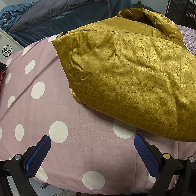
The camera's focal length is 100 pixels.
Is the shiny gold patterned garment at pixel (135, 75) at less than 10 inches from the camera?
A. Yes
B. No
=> A. Yes
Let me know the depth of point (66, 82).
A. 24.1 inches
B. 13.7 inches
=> B. 13.7 inches
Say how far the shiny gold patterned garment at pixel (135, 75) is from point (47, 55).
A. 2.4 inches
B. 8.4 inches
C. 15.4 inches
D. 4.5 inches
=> C. 15.4 inches
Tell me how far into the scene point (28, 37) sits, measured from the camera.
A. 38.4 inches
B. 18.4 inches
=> A. 38.4 inches
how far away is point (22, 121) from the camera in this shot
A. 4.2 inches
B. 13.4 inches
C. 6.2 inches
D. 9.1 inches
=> B. 13.4 inches
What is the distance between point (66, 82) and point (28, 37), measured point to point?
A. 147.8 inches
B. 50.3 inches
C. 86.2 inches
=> B. 50.3 inches
